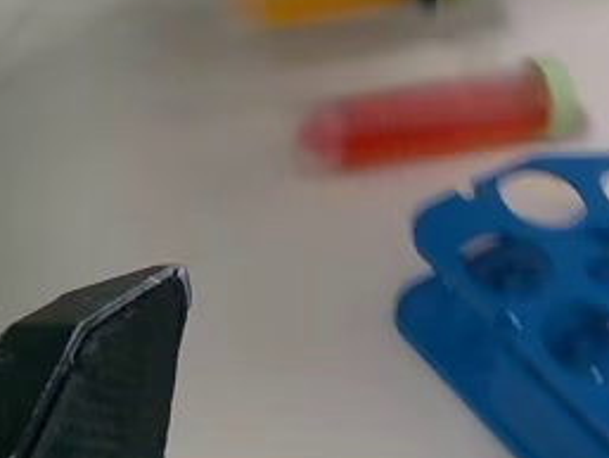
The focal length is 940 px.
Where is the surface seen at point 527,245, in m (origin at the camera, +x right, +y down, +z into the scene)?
(0.068, 0.005, 0.281)

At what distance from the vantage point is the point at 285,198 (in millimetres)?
346

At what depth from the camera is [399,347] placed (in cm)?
30.2

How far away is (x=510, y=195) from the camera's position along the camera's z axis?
0.351 metres

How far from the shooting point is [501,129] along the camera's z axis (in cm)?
36.6

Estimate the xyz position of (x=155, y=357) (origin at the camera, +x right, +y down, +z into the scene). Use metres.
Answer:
(-0.014, 0.012, 0.089)

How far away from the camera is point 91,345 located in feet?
0.248

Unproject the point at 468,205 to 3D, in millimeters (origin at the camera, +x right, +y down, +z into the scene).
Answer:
(52, -8, 291)

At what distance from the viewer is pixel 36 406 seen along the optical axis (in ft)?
0.224

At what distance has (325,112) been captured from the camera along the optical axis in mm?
355

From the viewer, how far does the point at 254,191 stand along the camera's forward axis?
1.142ft

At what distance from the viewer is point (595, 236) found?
0.284 metres
